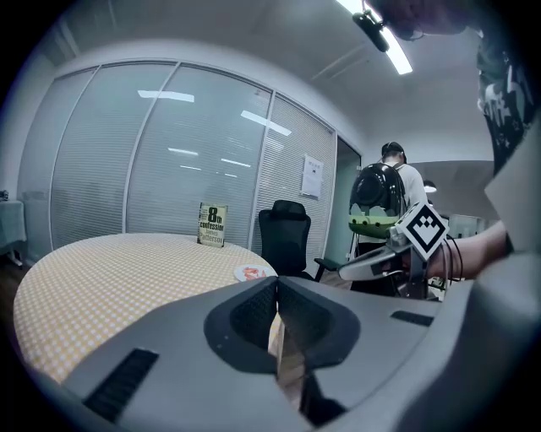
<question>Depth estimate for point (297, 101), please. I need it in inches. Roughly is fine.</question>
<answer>50 in</answer>
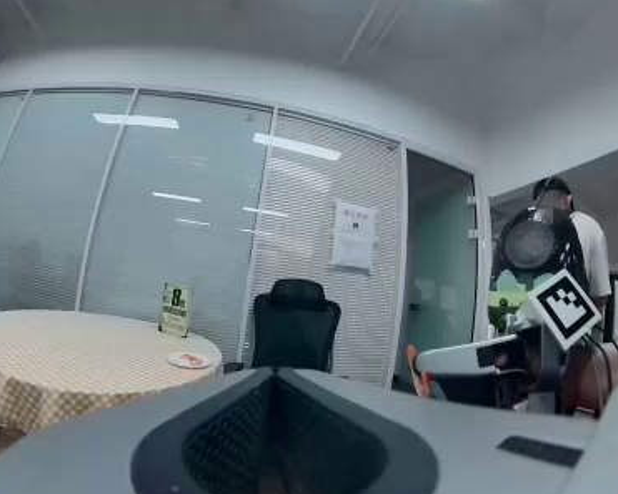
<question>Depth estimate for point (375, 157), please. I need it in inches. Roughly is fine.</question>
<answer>79 in</answer>
